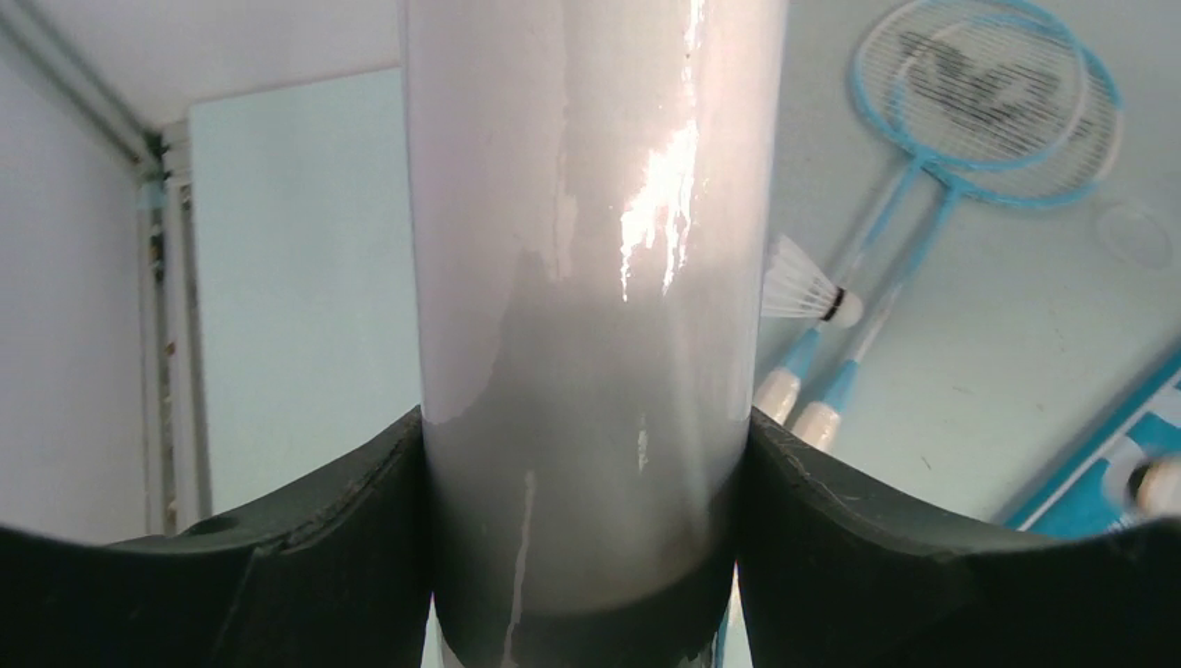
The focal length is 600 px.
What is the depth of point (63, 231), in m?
0.415
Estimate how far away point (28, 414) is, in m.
0.343
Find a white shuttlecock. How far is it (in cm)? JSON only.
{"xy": [801, 295], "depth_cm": 42.1}
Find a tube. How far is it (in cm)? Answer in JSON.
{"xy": [592, 105], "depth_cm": 7.7}
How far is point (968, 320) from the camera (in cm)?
46.6
